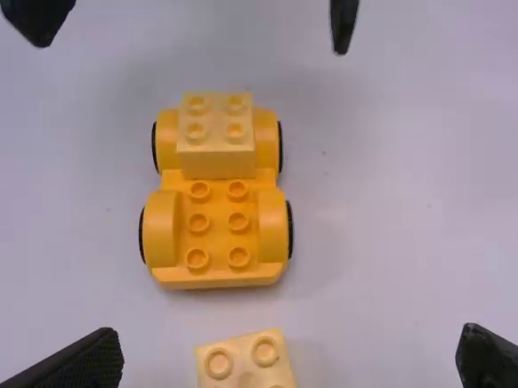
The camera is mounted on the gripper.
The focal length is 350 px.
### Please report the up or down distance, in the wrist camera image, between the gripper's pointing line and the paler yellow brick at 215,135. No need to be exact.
0.04m up

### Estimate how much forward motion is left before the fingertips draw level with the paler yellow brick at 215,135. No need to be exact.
around 0.08m

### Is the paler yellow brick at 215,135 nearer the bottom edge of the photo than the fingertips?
no

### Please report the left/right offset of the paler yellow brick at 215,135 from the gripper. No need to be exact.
0.03m left

